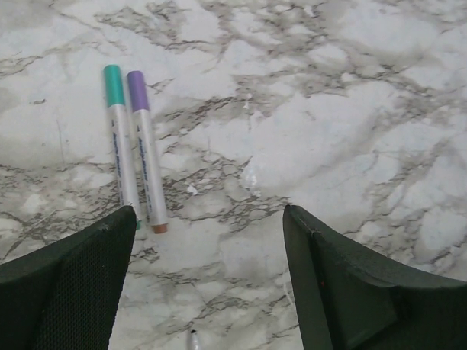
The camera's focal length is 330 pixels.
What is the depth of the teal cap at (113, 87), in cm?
24.5
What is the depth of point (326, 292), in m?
0.090
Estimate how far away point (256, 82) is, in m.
0.288
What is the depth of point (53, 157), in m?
0.233
